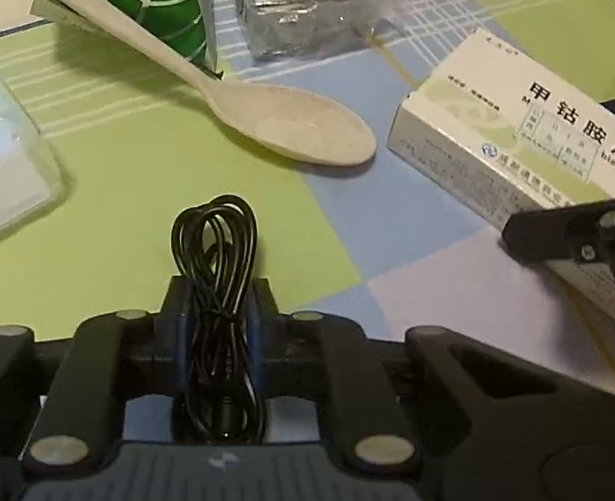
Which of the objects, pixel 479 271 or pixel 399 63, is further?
pixel 399 63

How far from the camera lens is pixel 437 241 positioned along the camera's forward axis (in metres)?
0.193

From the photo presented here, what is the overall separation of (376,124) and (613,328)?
0.123 metres

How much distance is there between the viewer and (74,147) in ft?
0.627

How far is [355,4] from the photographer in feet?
0.710

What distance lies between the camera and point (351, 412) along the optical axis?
7.5 centimetres

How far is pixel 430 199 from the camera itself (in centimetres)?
20.1

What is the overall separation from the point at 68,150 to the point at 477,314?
0.515 ft

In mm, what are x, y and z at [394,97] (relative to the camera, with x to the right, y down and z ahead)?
(37, -62, 224)

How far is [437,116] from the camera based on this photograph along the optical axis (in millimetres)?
188

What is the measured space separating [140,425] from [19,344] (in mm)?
68

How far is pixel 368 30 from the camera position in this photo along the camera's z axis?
238 mm

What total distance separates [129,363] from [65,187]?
111mm

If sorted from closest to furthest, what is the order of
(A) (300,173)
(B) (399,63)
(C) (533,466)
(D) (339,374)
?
(C) (533,466) → (D) (339,374) → (A) (300,173) → (B) (399,63)

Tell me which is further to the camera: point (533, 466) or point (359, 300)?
point (359, 300)

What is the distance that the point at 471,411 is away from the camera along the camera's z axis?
0.073 meters

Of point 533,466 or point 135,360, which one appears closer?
point 533,466

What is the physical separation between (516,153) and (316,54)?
0.098 m

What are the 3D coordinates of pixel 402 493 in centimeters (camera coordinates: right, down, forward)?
(1.2, 2.8, 6.0)

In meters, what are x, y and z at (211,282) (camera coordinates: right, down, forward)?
(-0.026, 0.009, 0.153)

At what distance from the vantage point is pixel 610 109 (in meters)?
0.206

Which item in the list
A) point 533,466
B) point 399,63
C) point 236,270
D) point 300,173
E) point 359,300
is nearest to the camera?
point 533,466

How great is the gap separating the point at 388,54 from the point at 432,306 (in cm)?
11.9
